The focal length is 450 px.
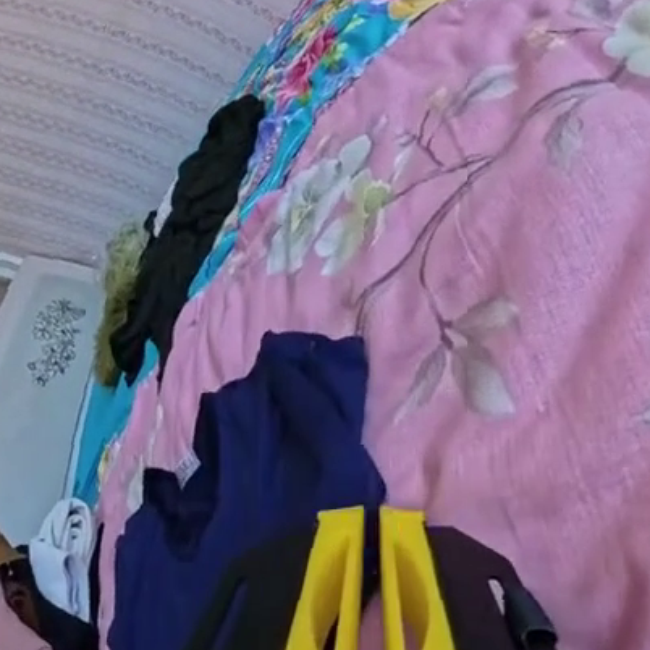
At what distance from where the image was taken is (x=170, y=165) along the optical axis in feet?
5.783

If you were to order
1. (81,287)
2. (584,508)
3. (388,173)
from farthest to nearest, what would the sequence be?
(81,287), (388,173), (584,508)

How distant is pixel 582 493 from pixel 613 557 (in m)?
0.022

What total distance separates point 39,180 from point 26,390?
83.4cm

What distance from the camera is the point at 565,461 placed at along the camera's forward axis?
5.03 inches

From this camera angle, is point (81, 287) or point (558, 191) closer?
point (558, 191)

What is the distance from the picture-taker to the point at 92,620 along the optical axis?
25.13 inches

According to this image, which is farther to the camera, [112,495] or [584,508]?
[112,495]

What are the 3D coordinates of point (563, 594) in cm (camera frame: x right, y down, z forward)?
(7.4, 7.6, 10.7)

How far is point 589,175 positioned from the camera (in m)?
0.169

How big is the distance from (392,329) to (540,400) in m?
0.097

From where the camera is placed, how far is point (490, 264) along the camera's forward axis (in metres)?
0.190

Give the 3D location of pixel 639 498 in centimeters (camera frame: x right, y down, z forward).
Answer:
(8.9, 4.2, 10.2)

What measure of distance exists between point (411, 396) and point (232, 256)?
0.432 metres

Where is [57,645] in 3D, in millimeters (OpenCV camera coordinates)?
(-486, 491, 566)

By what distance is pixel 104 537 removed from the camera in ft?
2.348

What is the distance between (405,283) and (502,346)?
7.6cm

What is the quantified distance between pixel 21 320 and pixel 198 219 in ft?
4.361

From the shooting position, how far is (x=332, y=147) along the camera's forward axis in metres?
0.400

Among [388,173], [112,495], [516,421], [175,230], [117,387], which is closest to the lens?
[516,421]

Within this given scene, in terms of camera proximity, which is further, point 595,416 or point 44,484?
point 44,484

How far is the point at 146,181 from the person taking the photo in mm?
1791

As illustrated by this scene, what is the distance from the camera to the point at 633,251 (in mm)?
141
